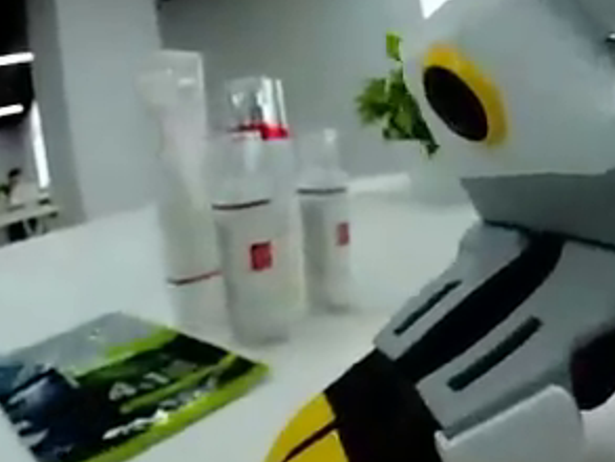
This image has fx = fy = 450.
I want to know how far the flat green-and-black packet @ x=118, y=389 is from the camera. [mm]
approximately 198 mm

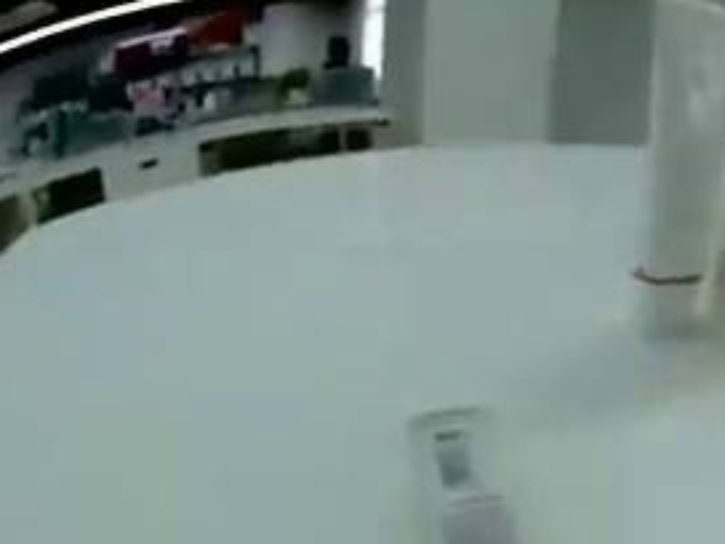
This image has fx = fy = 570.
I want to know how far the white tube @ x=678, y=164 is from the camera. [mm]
approximately 251 mm

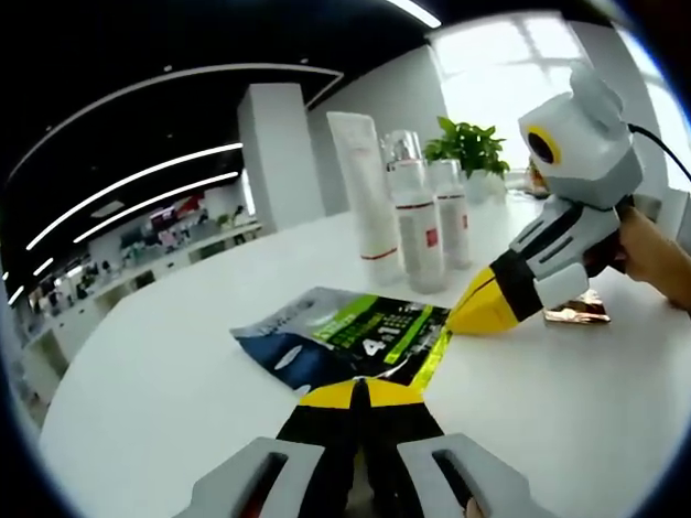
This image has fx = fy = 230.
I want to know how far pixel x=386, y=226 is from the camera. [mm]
approximately 235 mm

